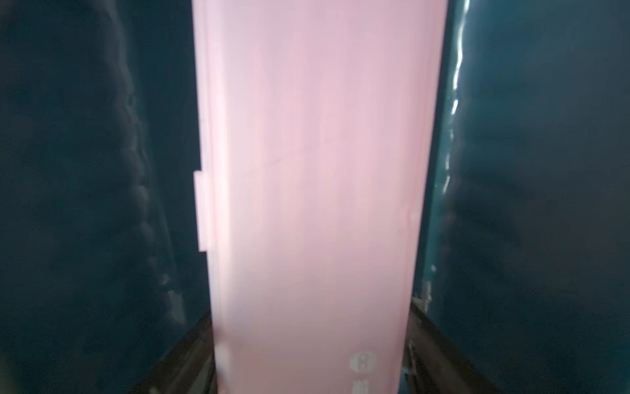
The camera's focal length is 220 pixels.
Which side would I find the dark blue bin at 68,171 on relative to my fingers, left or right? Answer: Left
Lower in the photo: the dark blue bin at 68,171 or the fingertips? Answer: The fingertips
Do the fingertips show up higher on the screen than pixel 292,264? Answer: No
